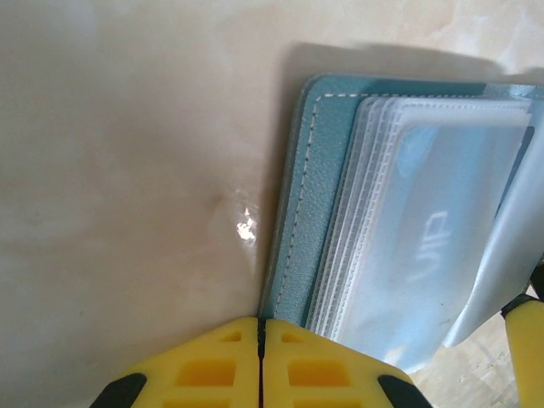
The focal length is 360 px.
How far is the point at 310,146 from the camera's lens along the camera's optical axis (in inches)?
2.74

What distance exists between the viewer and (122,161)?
5.7cm

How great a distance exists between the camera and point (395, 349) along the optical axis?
0.370ft

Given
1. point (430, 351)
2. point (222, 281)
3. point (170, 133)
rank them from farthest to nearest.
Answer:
point (430, 351), point (222, 281), point (170, 133)

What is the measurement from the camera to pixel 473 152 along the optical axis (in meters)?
0.086

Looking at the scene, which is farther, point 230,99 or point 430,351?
point 430,351

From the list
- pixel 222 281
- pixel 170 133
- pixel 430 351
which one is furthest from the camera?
pixel 430 351

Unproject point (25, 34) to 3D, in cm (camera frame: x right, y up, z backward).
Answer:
(-3.1, 2.2, -4.4)

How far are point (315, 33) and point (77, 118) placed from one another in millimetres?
44

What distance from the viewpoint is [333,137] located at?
2.78 inches

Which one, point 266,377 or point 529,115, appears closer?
point 266,377

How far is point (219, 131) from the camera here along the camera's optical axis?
0.064m

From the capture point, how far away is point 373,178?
0.073 meters

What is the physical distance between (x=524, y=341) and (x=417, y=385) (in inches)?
2.54

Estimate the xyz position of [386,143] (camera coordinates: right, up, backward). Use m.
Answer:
(0.022, 0.012, -0.069)

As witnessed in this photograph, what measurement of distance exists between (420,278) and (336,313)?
0.028m

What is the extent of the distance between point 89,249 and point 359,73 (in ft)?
0.206

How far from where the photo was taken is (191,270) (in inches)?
2.92

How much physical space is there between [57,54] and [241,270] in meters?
0.054

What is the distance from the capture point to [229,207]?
7.2 cm

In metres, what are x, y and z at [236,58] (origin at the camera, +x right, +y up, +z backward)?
(-0.006, 0.024, -0.060)
